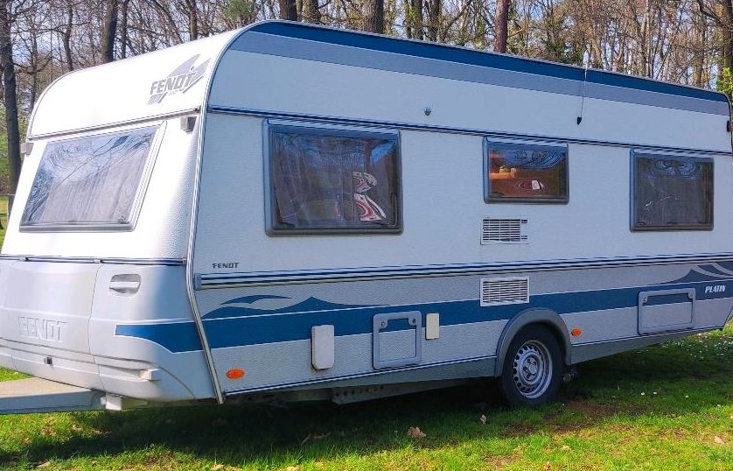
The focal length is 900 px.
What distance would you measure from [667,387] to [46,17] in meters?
15.2

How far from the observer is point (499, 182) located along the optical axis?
7.50m

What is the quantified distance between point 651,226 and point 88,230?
529cm

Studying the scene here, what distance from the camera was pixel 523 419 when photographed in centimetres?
737

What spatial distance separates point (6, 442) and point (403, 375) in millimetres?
2923

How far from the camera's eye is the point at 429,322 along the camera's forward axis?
696cm

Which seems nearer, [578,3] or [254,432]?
[254,432]

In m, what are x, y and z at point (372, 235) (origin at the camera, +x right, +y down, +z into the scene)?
(0.04, 0.00, 6.60)

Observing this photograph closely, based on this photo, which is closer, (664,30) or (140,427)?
(140,427)

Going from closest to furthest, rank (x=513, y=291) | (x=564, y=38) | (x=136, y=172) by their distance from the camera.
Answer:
(x=136, y=172) < (x=513, y=291) < (x=564, y=38)

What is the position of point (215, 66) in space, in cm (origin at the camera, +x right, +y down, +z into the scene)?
(-98, -109, 585)

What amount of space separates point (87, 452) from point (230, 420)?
49.6 inches

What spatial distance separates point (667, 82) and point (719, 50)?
17087 mm

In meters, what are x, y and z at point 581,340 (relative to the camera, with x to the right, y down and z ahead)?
(1.95, 0.96, 8.15)

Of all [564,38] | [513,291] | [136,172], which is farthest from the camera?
[564,38]

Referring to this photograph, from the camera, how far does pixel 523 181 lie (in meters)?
7.65

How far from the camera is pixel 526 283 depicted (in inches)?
301

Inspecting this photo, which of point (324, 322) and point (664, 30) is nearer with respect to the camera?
point (324, 322)

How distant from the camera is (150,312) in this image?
5.53 m

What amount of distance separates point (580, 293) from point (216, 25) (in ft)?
67.1

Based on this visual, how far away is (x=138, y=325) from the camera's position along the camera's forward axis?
218 inches

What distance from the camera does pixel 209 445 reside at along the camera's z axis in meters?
6.52

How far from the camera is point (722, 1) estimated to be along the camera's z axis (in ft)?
73.8
